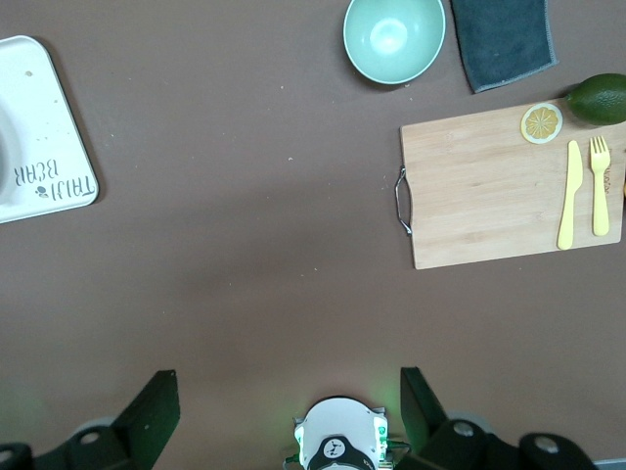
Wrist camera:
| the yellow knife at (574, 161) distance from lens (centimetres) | 57 |
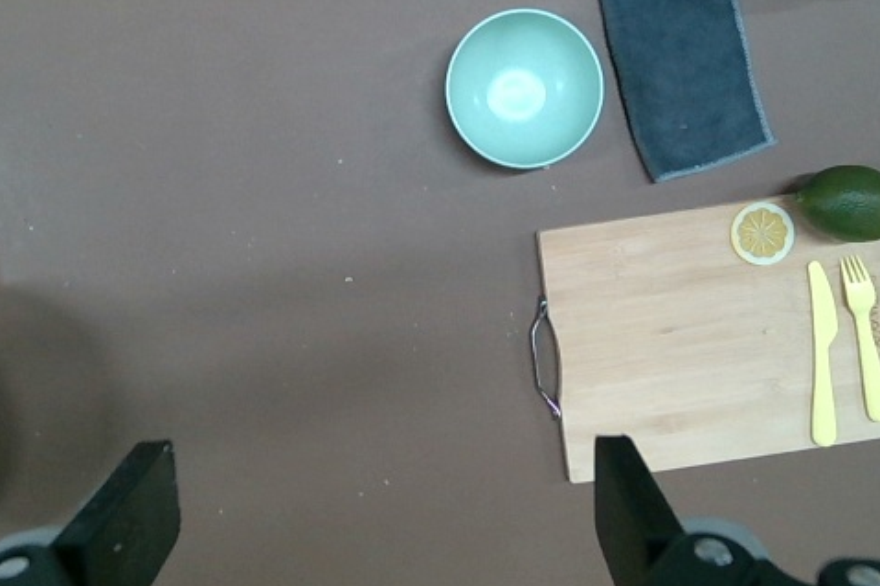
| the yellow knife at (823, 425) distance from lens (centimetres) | 66 |
